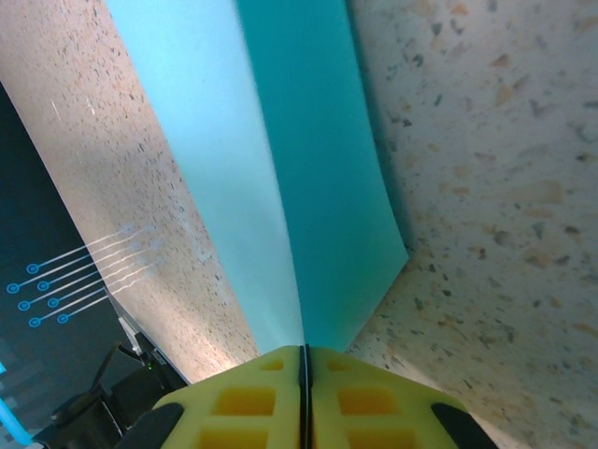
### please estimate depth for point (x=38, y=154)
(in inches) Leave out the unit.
23.4

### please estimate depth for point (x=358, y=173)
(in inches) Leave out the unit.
2.8

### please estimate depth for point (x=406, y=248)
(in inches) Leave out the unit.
3.1

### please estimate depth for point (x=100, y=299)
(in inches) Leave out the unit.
27.7

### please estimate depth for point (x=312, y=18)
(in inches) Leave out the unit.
2.4

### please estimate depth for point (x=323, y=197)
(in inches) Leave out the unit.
2.8

